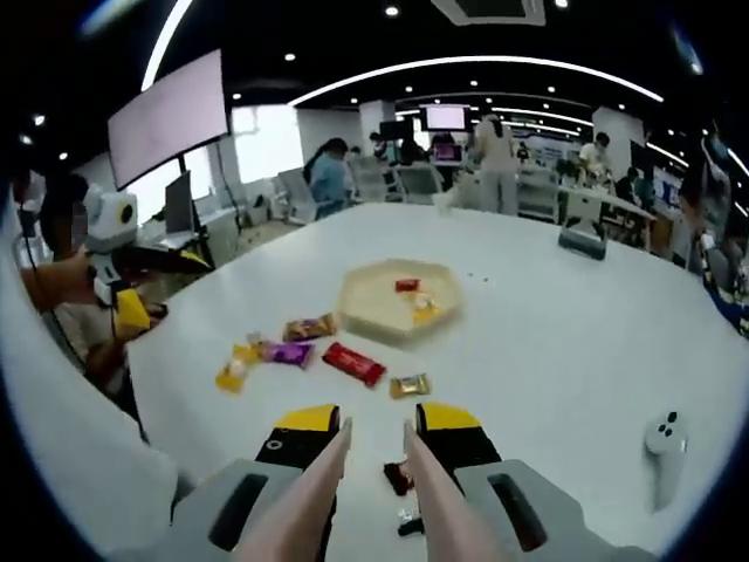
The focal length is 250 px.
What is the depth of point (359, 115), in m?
5.68
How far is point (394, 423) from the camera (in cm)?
23.3
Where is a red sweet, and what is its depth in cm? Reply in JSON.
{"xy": [357, 365], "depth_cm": 29.4}
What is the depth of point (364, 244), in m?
0.69
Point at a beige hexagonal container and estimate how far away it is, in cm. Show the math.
Position in the image: (378, 313)
Endpoints: (338, 314), (458, 284)
Span in pixels = √((458 - 338)² + (314 - 284)²) = 124 px
Real span ≈ 20.6 cm
Depth = focal length · real span / span in pixels = 250 · 20.6 / 124 = 41.5 cm
